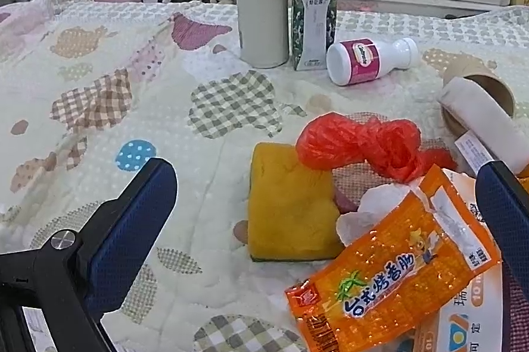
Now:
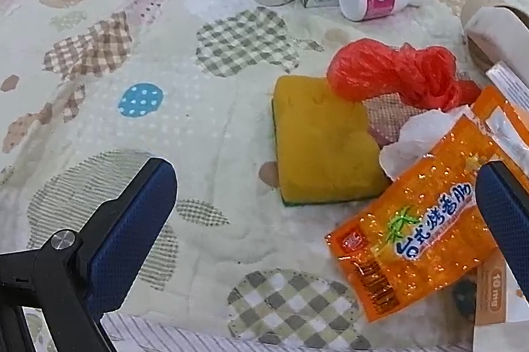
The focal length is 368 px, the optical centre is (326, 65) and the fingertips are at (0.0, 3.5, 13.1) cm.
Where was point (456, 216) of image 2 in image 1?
[399, 282]
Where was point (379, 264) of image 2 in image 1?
[327, 319]
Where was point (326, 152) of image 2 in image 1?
[288, 218]
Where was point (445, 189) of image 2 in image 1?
[391, 258]
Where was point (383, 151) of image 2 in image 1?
[340, 219]
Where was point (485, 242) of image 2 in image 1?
[420, 309]
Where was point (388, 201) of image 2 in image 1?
[340, 264]
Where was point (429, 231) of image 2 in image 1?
[375, 293]
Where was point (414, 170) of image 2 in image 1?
[365, 239]
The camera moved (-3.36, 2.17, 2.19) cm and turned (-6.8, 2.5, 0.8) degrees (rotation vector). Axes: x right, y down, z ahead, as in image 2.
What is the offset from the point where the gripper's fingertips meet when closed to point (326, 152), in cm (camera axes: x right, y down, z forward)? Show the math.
Match in image 1: (288, 218)
Lens distortion: small
Without the rotation = (288, 218) rotated by (6.8, -2.5, -0.8) degrees = (275, 170)
Shift in x = 275 − 326 = -51 px
Pixels from centre = 275 − 326 = -51 px
Depth = (focal length × move right − pixels from centre × move ahead) / shift = (368 × (-3.36) − (-51) × 2.19) / (-51) = (-1236.48 − (-111.69)) / (-51) = -1124.79 / (-51) = 22.1 cm
Right of the camera = (x − centre x) × depth / focal length = (326 − 326) × 22.1 / 368 = 0.0 cm
Down from the camera = (y − centre y) × depth / focal length = (152 − 65) × 22.1 / 368 = 5.2 cm
Offset = (right, down, depth) − fingertips = (0.0, 5.2, 22.1) − (0.0, 3.5, 13.1) = (0.0, 1.7, 9.0) cm
Between the fingers? no
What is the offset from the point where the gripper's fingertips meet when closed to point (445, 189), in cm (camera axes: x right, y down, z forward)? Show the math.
Match in image 1: (391, 258)
Lens distortion: noticeable, but triangulation still works here
Without the rotation = (391, 258) rotated by (6.8, -2.5, -0.8) degrees = (374, 204)
Shift in x = 374 − 445 = -71 px
Pixels from centre = 374 − 326 = 48 px
Depth = (focal length × move right − pixels from centre × move ahead) / shift = (368 × (-3.36) − 48 × 2.19) / (-71) = (-1236.48 − 105.12) / (-71) = -1341.6 / (-71) = 18.9 cm
Right of the camera ≈ 6.6 cm
Down from the camera ≈ 6.9 cm
Offset = (right, down, depth) − fingertips = (6.6, 6.9, 18.9) − (0.0, 3.5, 13.1) = (6.6, 3.4, 5.8) cm
Between the fingers? no
